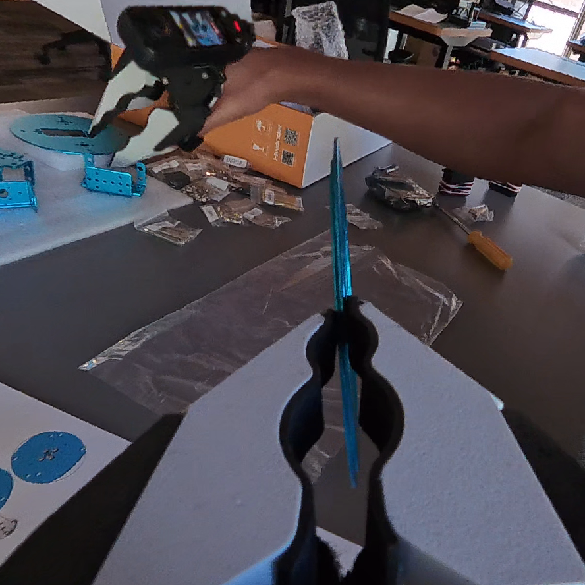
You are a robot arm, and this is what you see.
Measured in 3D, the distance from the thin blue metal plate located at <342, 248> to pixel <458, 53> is 4684 mm.
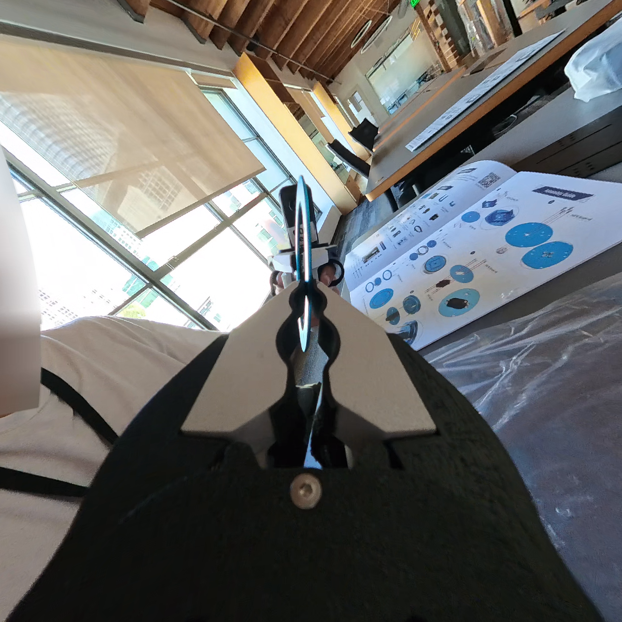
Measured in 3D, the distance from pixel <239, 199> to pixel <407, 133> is 2366 mm.
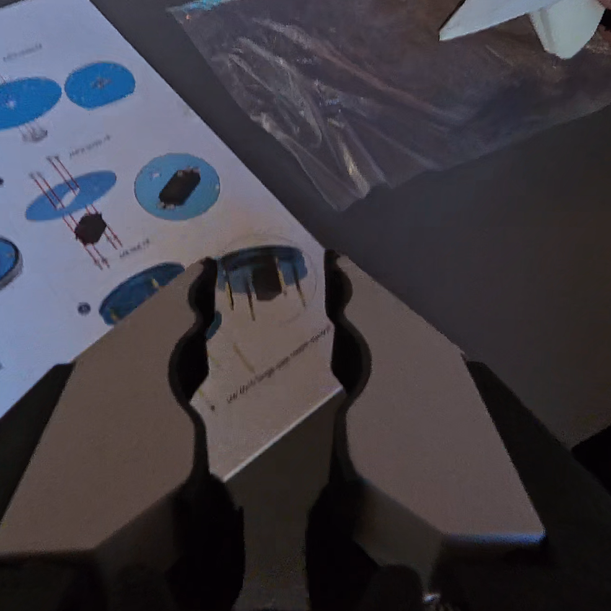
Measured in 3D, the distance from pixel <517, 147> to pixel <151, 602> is 280 mm.
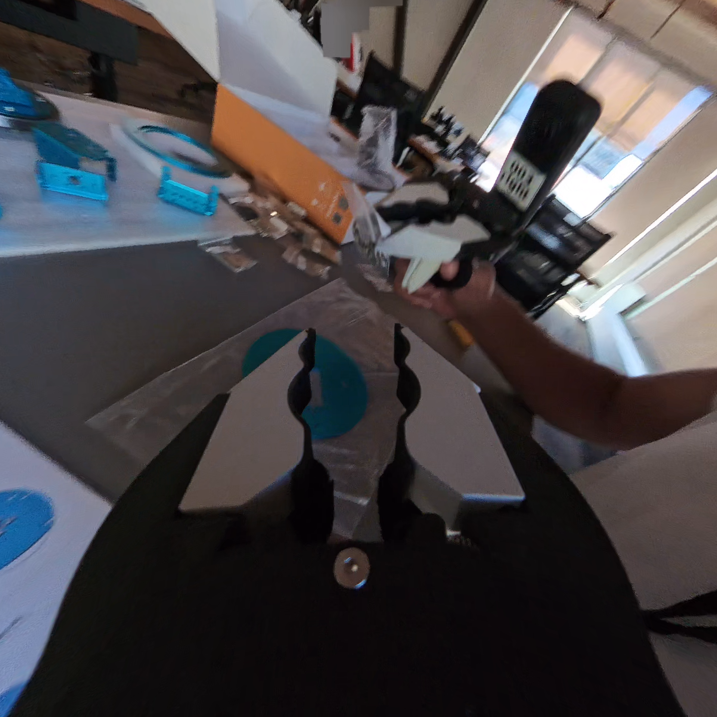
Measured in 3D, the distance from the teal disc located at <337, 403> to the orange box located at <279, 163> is 409 mm.
